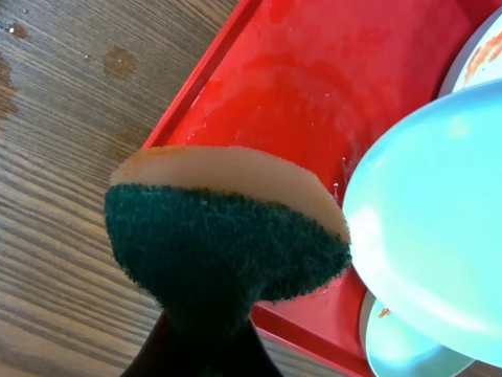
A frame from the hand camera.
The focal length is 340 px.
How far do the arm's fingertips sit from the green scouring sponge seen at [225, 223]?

1.5 in

